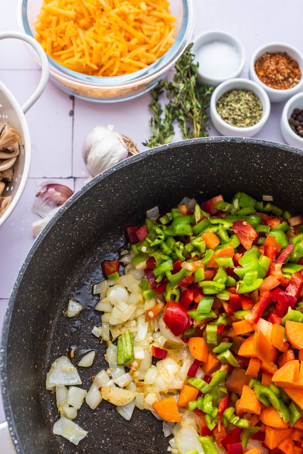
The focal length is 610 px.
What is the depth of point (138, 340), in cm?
57.4
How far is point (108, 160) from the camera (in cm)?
60.3
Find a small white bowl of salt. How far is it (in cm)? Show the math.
Pixel: (218, 57)
Opposite edges: (213, 30), (221, 82)
Span in the image = √((221 − 213)² + (82 − 30)²) = 53 px
Real span ≈ 5.6 cm
Distance = focal length × real span ÷ span in the image = 610 × 5.6 ÷ 53 = 64.5 cm
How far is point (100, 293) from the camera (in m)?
0.597
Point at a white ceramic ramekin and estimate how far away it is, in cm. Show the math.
Pixel: (230, 127)
Opposite edges: (227, 135), (250, 80)
Span in the image = √((250 − 227)² + (135 − 80)²) = 60 px
Real span ≈ 6.1 cm
Distance = focal length × real span ÷ span in the image = 610 × 6.1 ÷ 60 = 62.0 cm
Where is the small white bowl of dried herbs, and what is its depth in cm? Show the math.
Pixel: (239, 108)
Opposite edges: (210, 113), (270, 102)
Span in the image = √((270 − 210)² + (113 − 102)²) = 61 px
Real span ≈ 6.2 cm
Distance = focal length × real span ÷ span in the image = 610 × 6.2 ÷ 61 = 62.0 cm
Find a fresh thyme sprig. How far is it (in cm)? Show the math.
Pixel: (180, 104)
Opposite edges: (167, 142), (192, 44)
Span in the image = √((192 − 167)² + (142 − 44)²) = 101 px
Real span ≈ 10.4 cm
Distance = focal length × real span ÷ span in the image = 610 × 10.4 ÷ 101 = 62.8 cm
